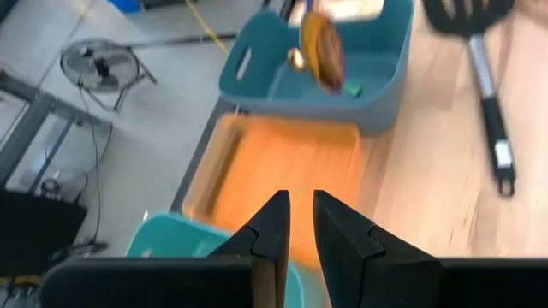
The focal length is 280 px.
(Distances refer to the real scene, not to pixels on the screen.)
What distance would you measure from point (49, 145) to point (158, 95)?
42.30 inches

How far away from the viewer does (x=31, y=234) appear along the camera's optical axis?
185.0cm

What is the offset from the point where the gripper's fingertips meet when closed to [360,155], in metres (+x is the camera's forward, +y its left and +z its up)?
(0.277, -0.108, 0.021)

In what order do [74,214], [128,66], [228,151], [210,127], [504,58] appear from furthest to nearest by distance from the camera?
1. [128,66]
2. [74,214]
3. [210,127]
4. [228,151]
5. [504,58]

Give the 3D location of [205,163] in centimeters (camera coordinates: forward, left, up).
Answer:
(48.4, 12.4, -1.2)

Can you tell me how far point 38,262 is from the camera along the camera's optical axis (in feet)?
6.135

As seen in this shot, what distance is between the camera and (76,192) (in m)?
2.295

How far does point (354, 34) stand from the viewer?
0.449 meters

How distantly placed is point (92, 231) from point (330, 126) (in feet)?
7.472

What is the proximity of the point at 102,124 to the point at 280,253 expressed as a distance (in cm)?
289.0

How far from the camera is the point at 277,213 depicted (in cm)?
8.3

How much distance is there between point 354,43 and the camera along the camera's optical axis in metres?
0.463

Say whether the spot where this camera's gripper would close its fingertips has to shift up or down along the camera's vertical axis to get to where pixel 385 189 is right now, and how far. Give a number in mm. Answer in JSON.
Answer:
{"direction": "down", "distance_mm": 26}

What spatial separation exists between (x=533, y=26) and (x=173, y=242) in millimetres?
603

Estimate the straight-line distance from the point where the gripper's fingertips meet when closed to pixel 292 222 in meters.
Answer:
0.324

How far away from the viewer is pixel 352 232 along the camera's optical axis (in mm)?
70

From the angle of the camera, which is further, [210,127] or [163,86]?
[163,86]

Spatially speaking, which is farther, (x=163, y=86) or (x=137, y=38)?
(x=137, y=38)

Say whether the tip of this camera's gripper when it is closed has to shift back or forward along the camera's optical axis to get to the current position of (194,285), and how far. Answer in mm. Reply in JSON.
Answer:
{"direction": "back", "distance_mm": 74}

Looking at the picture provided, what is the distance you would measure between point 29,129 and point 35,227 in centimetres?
70.5

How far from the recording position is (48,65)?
3340mm

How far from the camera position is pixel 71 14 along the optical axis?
12.391 ft

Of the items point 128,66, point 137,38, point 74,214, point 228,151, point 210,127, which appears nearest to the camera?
point 228,151

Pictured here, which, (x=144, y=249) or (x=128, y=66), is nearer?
(x=144, y=249)

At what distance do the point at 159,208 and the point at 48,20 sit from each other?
4143mm

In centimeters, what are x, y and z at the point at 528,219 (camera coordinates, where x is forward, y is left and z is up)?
(29.9, -27.5, -6.8)

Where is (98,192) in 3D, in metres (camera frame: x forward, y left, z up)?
(2.195, 1.424, -0.289)
